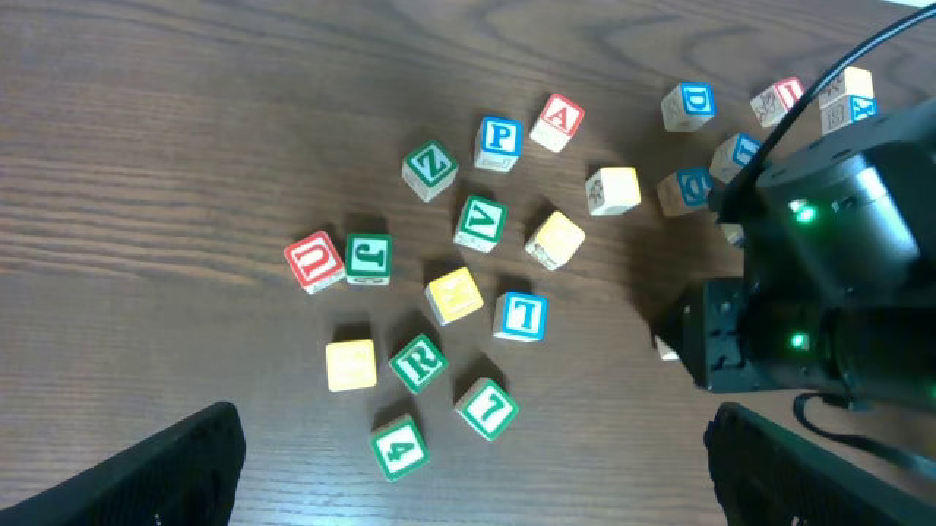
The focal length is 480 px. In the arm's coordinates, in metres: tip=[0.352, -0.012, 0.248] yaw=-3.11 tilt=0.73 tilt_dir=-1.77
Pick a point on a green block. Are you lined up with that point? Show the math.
Green block: pixel (417, 364)
Going straight down, the gripper lands at: (397, 395)
Gap right in the image ≈ 0.011 m
Gap up in the image ≈ 0.021 m
Image right, in the arm's axes = (cos(yaw), sin(yaw)) = (cos(-3.11), sin(-3.11)) = (-1.000, -0.032)
Image up, in the arm's axes = (-sin(yaw), cos(yaw)) = (0.032, -1.000)
Move = gap right * image right + gap up * image up = 0.011 * (-1.000, -0.032) + 0.021 * (0.032, -1.000) = (-0.010, -0.021) m
Goal = tip + move = (0.352, -0.012) + (-0.010, -0.021) = (0.342, -0.033) m
Length of the move = sqrt((-0.010)^2 + (-0.021)^2) = 0.023 m
Lined up (within 0.02 m)? 0.023 >= 0.02, so no
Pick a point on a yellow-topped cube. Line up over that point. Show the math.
Yellow-topped cube: pixel (454, 294)
Going straight down, the gripper lands at: (397, 395)
Gap right in the image ≈ 0.034 m
Gap up in the image ≈ 0.069 m
Image right, in the arm's axes = (cos(yaw), sin(yaw)) = (cos(-3.11), sin(-3.11)) = (-1.000, -0.032)
Image up, in the arm's axes = (-sin(yaw), cos(yaw)) = (0.032, -1.000)
Move = gap right * image right + gap up * image up = 0.034 * (-1.000, -0.032) + 0.069 * (0.032, -1.000) = (-0.032, -0.070) m
Goal = tip + move = (0.352, -0.012) + (-0.032, -0.070) = (0.320, -0.082) m
Length of the move = sqrt((-0.032)^2 + (-0.070)^2) = 0.077 m
Lined up before moving (within 0.02 m)? 0.077 >= 0.02, so no
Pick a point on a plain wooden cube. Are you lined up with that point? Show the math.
Plain wooden cube: pixel (612, 189)
Going straight down, the gripper lands at: (397, 395)
Gap right in the image ≈ 0.157 m
Gap up in the image ≈ 0.156 m
Image right, in the arm's axes = (cos(yaw), sin(yaw)) = (cos(-3.11), sin(-3.11)) = (-1.000, -0.032)
Image up, in the arm's axes = (-sin(yaw), cos(yaw)) = (0.032, -1.000)
Move = gap right * image right + gap up * image up = 0.157 * (-1.000, -0.032) + 0.156 * (0.032, -1.000) = (-0.152, -0.161) m
Goal = tip + move = (0.352, -0.012) + (-0.152, -0.161) = (0.200, -0.173) m
Length of the move = sqrt((-0.152)^2 + (-0.161)^2) = 0.221 m
Lined up (within 0.02 m)? 0.221 >= 0.02, so no
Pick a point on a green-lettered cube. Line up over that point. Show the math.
Green-lettered cube: pixel (489, 409)
Going straight down, the gripper lands at: (397, 395)
Gap right in the image ≈ 0.060 m
Gap up in the image ≈ -0.008 m
Image right, in the arm's axes = (cos(yaw), sin(yaw)) = (cos(-3.11), sin(-3.11)) = (-1.000, -0.032)
Image up, in the arm's axes = (-sin(yaw), cos(yaw)) = (0.032, -1.000)
Move = gap right * image right + gap up * image up = 0.060 * (-1.000, -0.032) + (-0.008) * (0.032, -1.000) = (-0.060, 0.006) m
Goal = tip + move = (0.352, -0.012) + (-0.060, 0.006) = (0.292, -0.006) m
Length of the move = sqrt((-0.060)^2 + 0.006^2) = 0.060 m
Lined up before moving (within 0.02 m)? 0.060 >= 0.02, so no
